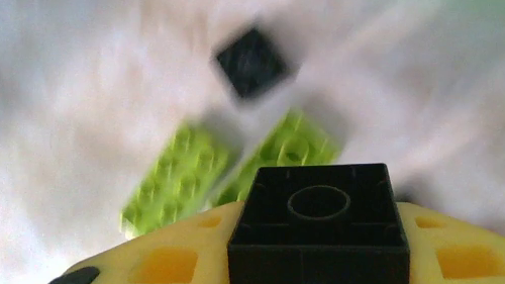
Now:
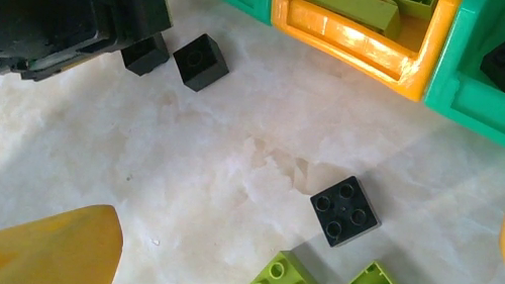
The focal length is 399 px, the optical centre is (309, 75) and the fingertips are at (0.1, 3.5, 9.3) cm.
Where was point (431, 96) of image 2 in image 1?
out of view
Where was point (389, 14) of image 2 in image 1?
out of view
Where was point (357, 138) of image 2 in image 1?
out of view
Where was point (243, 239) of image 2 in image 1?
[146, 115]
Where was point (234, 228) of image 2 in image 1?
[134, 106]
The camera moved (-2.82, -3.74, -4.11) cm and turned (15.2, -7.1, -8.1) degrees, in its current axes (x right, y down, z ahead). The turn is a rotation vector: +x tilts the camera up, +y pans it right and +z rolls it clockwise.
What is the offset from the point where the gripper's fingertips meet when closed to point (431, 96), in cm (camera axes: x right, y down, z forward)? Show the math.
Same point in image 1: out of view, so can't triangulate
Depth ≈ 22.9 cm
Right of the camera = (x - centre x) × depth / focal length = (431 - 309) × 22.9 / 399 = 7.0 cm
Down from the camera = (y - centre y) × depth / focal length = (96 - 75) × 22.9 / 399 = 1.2 cm
Offset = (right, down, depth) - fingertips = (7.0, 1.2, 22.9) - (0.1, 3.5, 9.3) = (6.9, -2.3, 13.6) cm
Is that point where the fingertips would close? no
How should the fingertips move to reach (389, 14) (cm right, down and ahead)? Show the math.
Same point in image 1: out of view, so can't triangulate
Depth ≈ 25.8 cm
Right of the camera = (x - centre x) × depth / focal length = (389 - 309) × 25.8 / 399 = 5.2 cm
Down from the camera = (y - centre y) × depth / focal length = (14 - 75) × 25.8 / 399 = -3.9 cm
Offset = (right, down, depth) - fingertips = (5.2, -3.9, 25.8) - (0.1, 3.5, 9.3) = (5.1, -7.4, 16.5) cm
Is that point where the fingertips would close? no
